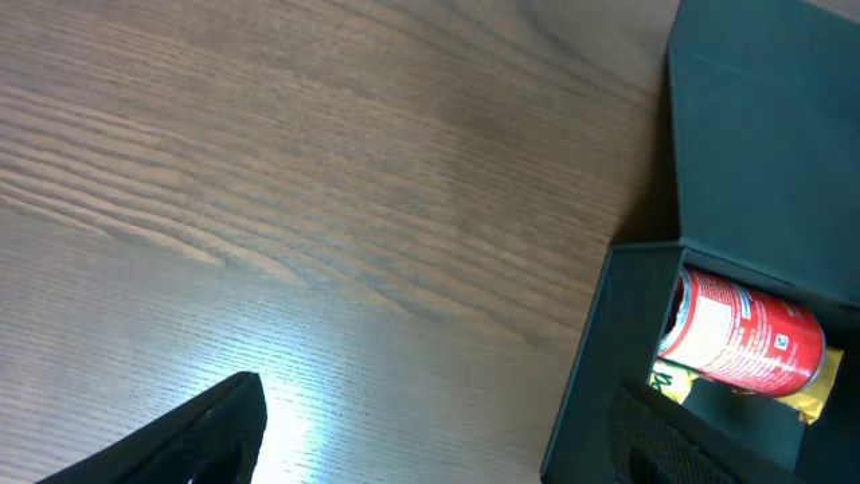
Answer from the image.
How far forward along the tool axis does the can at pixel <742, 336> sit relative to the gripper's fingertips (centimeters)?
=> Close to 14.0 cm.
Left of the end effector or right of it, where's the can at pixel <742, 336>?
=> Should be right.
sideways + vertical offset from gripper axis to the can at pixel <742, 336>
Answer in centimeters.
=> Move the gripper 18.8 cm right and 9.4 cm down.
